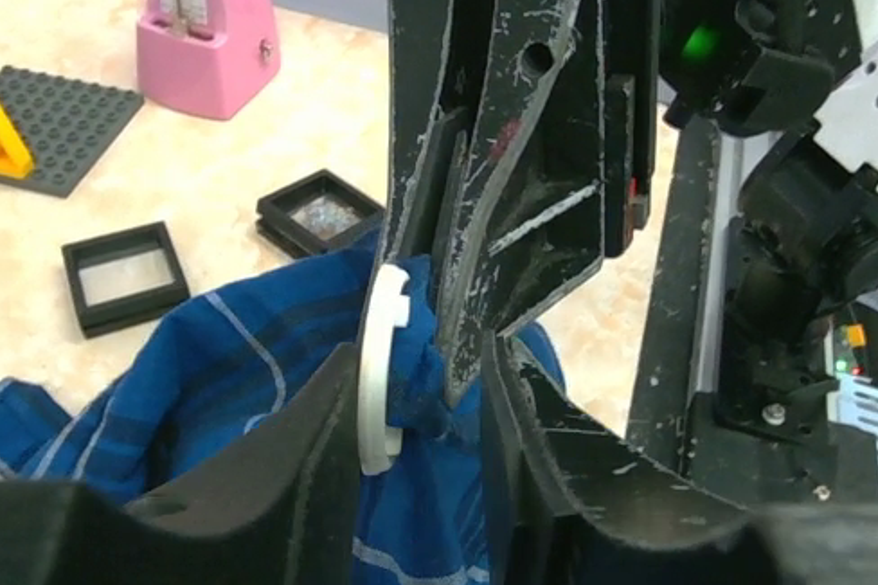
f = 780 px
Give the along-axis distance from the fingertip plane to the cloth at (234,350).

Looks like 4.4 centimetres.

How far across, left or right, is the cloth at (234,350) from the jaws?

5.7 centimetres to the left or so.

